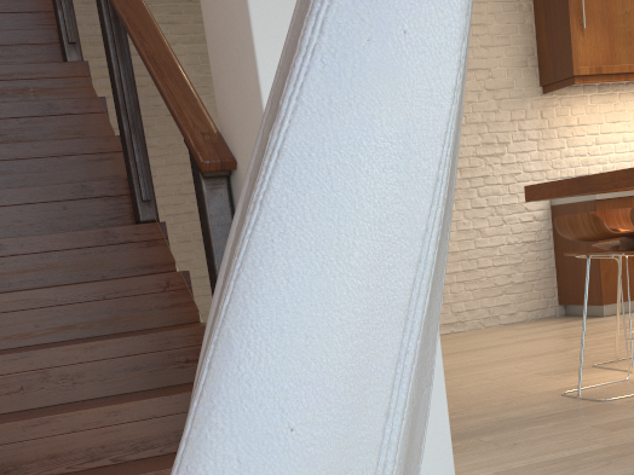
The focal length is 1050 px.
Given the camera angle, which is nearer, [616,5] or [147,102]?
[147,102]

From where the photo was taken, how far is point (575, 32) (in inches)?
310

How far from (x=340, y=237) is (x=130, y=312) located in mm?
3361

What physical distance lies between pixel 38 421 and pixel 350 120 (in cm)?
287

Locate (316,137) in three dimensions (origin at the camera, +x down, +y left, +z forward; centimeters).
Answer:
(-6, 0, 70)

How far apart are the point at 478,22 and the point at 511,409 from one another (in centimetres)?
436

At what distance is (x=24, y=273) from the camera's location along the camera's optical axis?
13.4 ft

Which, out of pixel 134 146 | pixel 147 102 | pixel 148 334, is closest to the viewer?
pixel 148 334

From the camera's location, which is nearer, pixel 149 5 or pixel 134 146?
pixel 134 146

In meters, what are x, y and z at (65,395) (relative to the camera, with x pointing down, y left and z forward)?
(0.53, 0.84, 3.63)

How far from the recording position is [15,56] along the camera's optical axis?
5368 millimetres

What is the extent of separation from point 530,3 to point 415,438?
26.0ft

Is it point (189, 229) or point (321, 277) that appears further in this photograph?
point (189, 229)

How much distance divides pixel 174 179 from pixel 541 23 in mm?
5045

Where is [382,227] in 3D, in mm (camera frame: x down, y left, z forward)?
(-6, -42, 700)

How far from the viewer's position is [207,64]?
9.04 meters

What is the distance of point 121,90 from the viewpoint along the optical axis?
433cm

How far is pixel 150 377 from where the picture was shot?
3726 mm

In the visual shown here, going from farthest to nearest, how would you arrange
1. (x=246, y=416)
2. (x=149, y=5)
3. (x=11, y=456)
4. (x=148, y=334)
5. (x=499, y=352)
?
(x=149, y=5) → (x=499, y=352) → (x=148, y=334) → (x=11, y=456) → (x=246, y=416)

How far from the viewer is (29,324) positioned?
151 inches

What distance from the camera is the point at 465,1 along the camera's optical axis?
74 centimetres

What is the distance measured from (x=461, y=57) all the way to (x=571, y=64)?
7.42m

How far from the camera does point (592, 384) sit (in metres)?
4.74
